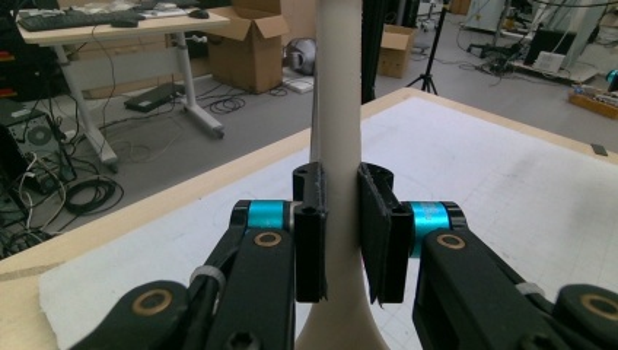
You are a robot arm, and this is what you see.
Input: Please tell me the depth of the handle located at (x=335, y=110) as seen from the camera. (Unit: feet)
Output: 0.3 ft
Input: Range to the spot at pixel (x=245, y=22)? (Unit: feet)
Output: 6.9 ft
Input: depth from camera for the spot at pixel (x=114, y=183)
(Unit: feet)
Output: 4.8 ft
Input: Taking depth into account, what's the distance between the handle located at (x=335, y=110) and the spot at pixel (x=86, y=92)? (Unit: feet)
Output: 8.6 ft
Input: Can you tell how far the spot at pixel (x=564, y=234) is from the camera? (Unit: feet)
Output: 1.4 ft
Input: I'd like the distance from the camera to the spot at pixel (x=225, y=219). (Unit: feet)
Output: 1.4 ft
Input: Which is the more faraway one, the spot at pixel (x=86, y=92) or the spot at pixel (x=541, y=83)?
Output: the spot at pixel (x=541, y=83)
